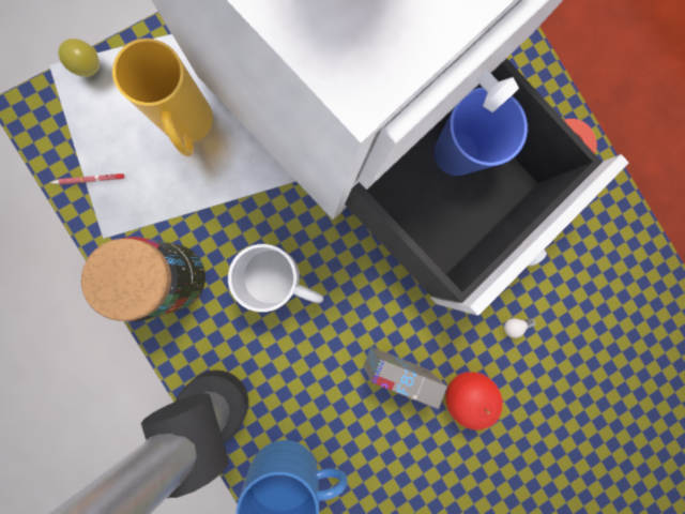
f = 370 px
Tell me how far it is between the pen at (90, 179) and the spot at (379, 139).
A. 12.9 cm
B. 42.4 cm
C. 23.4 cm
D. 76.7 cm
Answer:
B
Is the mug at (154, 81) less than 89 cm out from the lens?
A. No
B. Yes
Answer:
B
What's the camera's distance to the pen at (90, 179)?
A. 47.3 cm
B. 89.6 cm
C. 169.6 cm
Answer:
A
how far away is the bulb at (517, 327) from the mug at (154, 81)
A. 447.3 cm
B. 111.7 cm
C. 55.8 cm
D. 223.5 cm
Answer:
C
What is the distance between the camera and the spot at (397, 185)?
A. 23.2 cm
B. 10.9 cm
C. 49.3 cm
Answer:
C
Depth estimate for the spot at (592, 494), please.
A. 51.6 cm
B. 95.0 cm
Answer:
A
